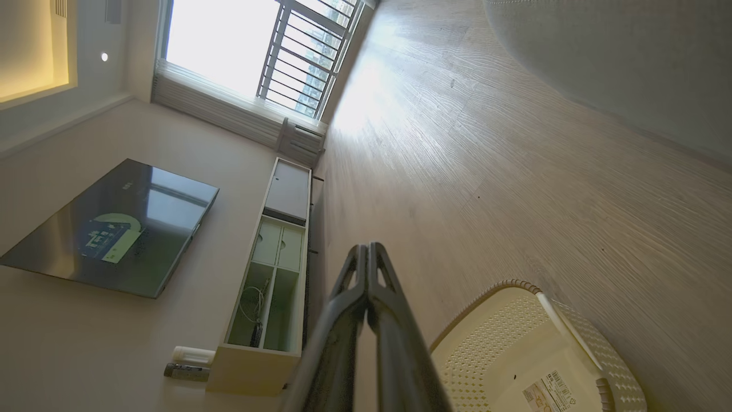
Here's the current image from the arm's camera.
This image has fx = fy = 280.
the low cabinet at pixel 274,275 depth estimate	1.61 m
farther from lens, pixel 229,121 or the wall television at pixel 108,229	pixel 229,121
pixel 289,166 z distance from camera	2.63 m
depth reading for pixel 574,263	0.48 m
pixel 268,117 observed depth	3.41 m
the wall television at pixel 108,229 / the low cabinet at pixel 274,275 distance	1.04 m
